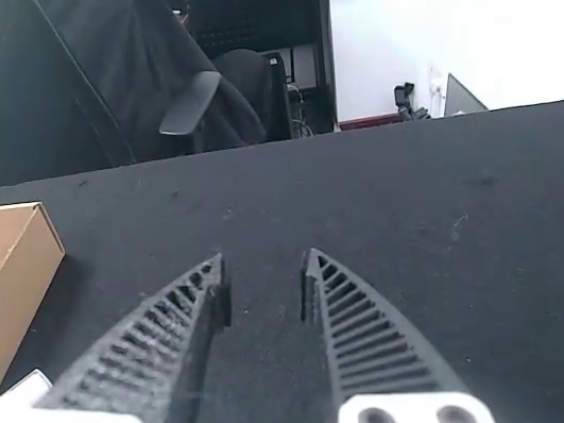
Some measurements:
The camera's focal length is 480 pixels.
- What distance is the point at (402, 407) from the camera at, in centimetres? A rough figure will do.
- The point at (402, 407) sits about 8 centimetres away.
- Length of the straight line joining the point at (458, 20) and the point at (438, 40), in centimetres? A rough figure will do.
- 13 centimetres or so.
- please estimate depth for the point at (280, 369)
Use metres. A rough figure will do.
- 0.26 metres or so.
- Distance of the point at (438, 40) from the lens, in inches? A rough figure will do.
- The camera is 45 inches from the point at (438, 40).
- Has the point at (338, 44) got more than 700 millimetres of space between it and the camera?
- Yes.
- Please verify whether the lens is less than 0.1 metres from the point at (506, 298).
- No.
